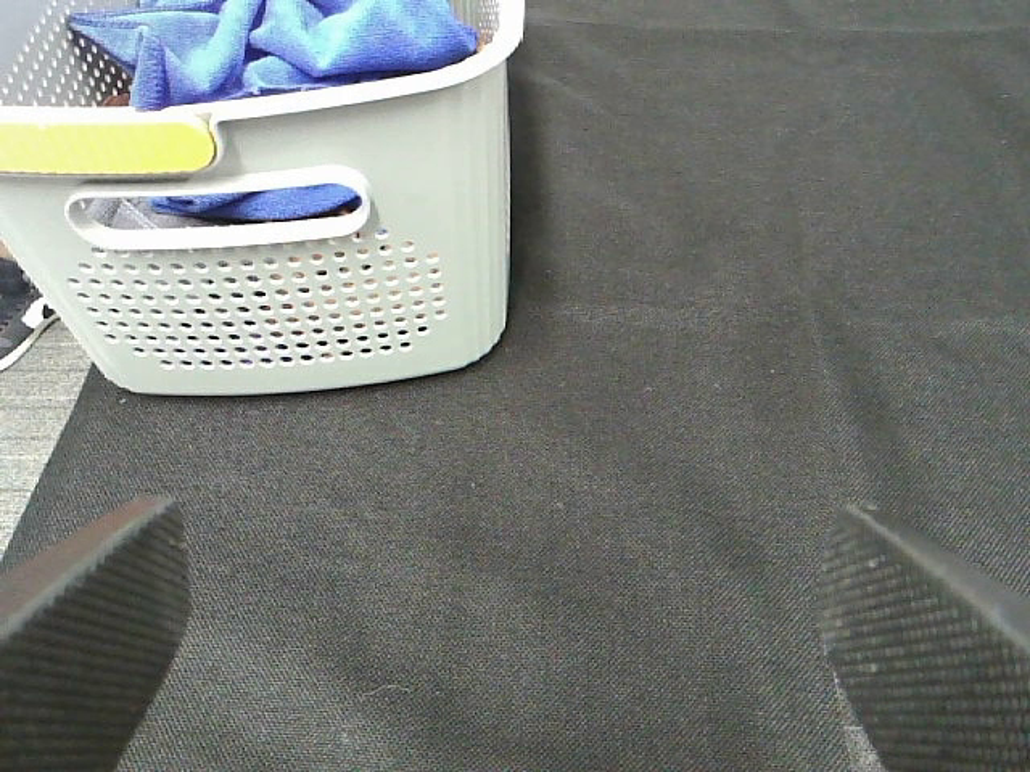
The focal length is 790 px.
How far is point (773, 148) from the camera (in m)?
0.579
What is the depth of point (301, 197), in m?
0.347
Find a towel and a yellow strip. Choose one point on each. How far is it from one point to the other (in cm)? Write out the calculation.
Towel: at (274, 41), depth ≈ 51.0 cm
Yellow strip: at (107, 145), depth ≈ 29.2 cm
Offset in the image plane ≈ 12.3 cm
Depth offset = 51.0 - 29.2 = 21.8 cm
Distance = √(offset in the image plane² + depth offset²) = √(12.3² + 21.8²) = 25.0 cm
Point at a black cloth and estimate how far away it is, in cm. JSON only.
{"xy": [725, 324], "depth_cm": 47.1}
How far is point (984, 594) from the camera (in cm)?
9.2
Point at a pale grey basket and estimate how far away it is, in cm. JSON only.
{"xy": [290, 306], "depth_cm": 38.7}
